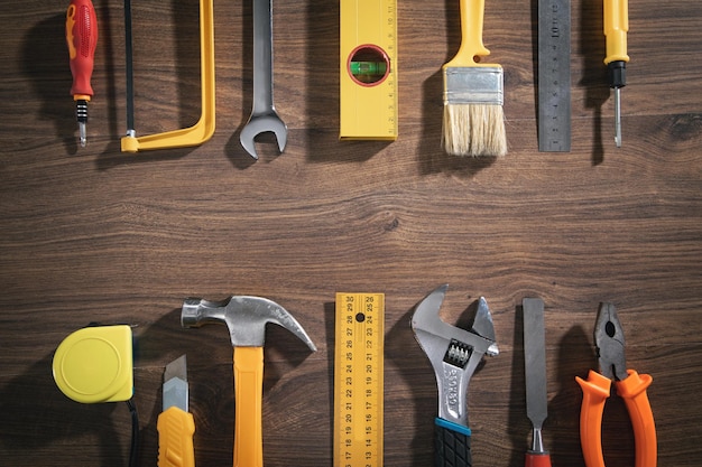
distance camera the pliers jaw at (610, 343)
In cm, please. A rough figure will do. Approx. 81 centimetres
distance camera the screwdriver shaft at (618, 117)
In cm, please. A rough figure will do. Approx. 82 centimetres
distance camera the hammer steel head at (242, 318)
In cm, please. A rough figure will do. Approx. 81 centimetres
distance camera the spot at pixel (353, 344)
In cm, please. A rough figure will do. Approx. 82 centimetres
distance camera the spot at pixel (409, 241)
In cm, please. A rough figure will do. Approx. 83 centimetres
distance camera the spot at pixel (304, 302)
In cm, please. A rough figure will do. Approx. 83 centimetres
